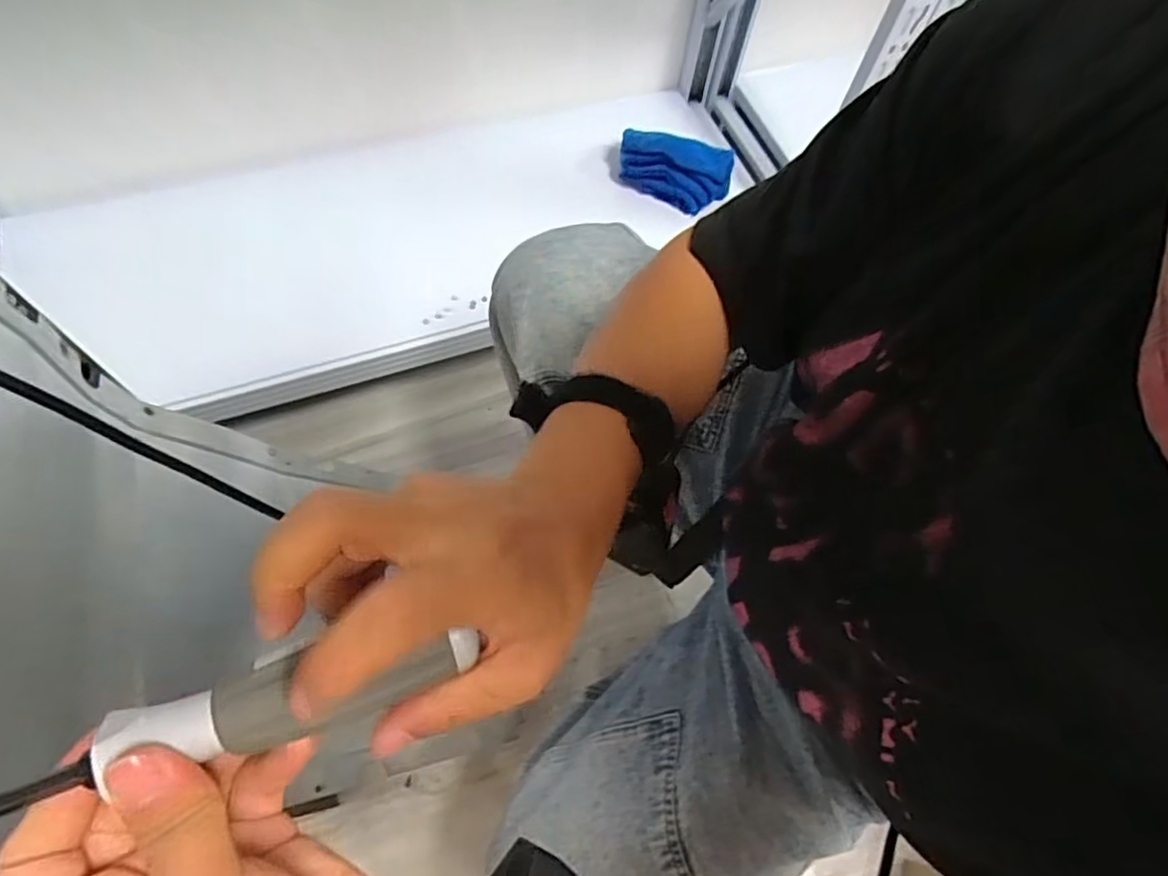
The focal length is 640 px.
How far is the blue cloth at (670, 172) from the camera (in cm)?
99.8
